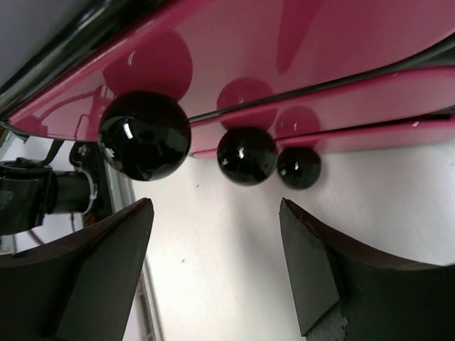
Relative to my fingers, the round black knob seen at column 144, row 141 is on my left.
